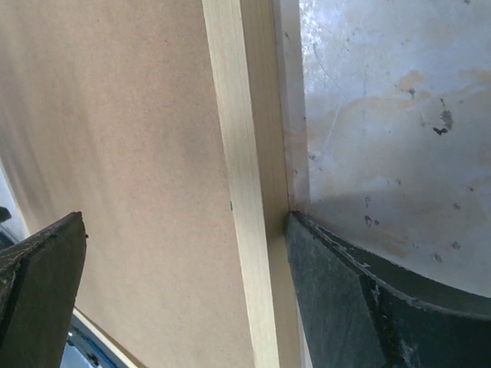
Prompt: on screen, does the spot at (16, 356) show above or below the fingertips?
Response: In the picture, the spot at (16, 356) is below the fingertips.

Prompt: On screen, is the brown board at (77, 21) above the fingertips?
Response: Yes.

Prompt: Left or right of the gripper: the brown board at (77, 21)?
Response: From what I can see, left.

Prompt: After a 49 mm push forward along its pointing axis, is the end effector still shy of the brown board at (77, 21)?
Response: yes

